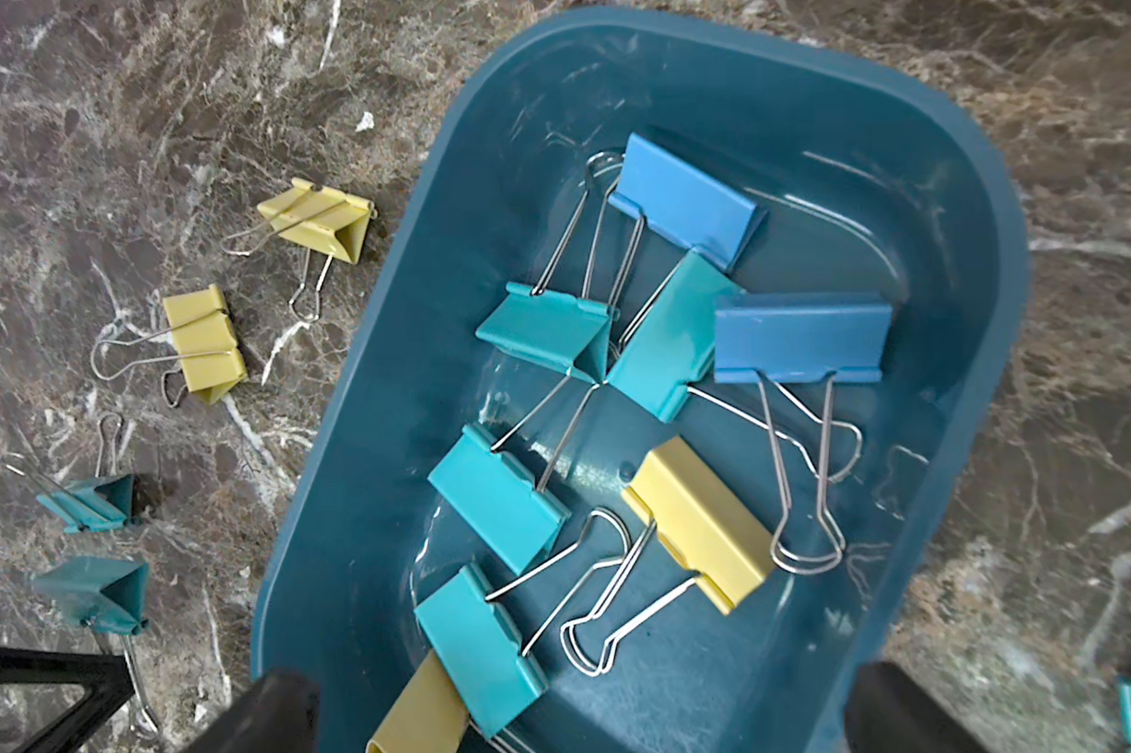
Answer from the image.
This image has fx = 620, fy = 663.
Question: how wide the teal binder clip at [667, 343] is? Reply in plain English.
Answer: About 0.029 m across.

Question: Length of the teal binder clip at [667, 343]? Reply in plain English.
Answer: It comes to about 0.050 m.

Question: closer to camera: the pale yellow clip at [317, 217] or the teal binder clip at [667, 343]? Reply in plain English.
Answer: The teal binder clip sits closer.

